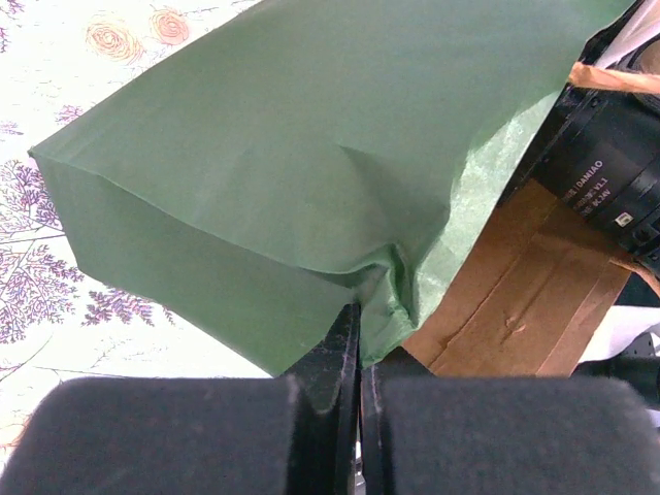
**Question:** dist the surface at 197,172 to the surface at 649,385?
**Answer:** approximately 21.2 in

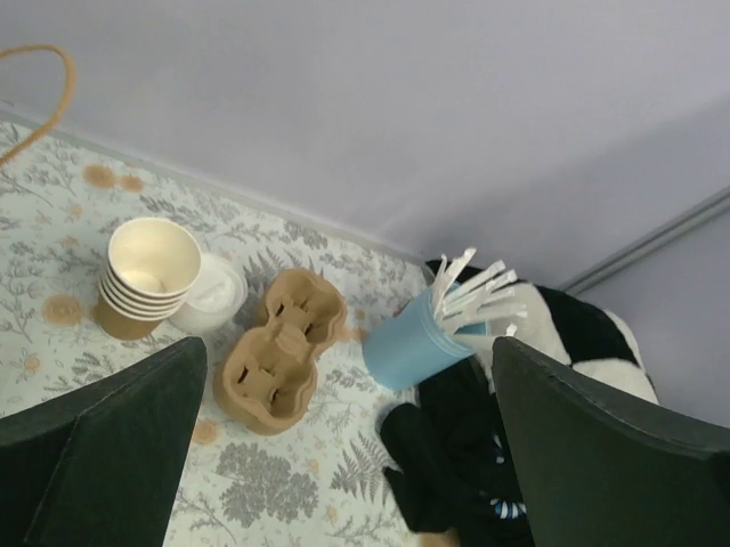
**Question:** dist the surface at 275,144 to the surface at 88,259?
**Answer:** approximately 11.4 in

